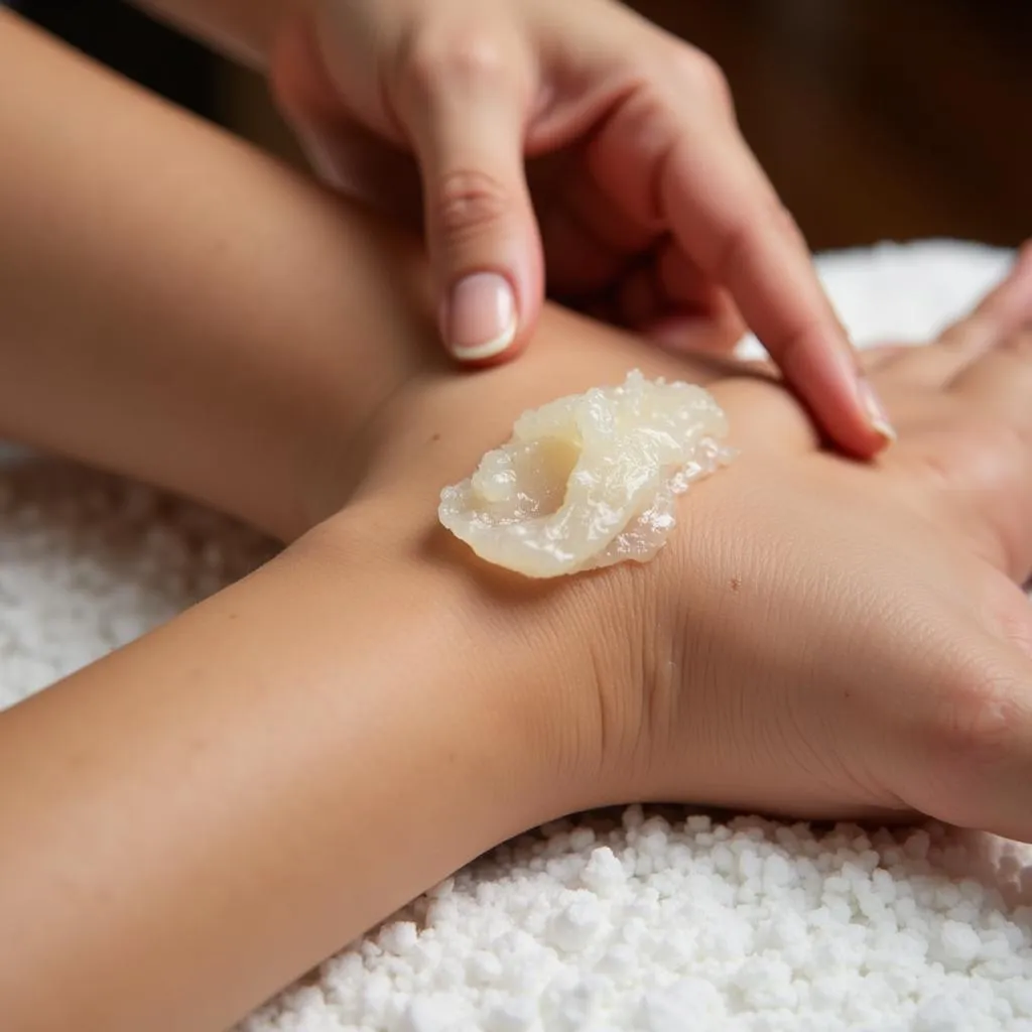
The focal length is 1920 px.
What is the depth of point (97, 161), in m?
0.352
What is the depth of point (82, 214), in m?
0.348
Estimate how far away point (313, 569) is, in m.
0.303
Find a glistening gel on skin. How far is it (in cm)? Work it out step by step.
Position in the image: (589, 477)
Edge pixels: (461, 539), (723, 413)
Span in pixels = sqrt((723 - 461)^2 + (539 - 413)^2) = 291 px
True span: about 4.6 cm
Distance = focal length * true span / span in pixels = 1920 * 4.6 / 291 = 30.4 cm
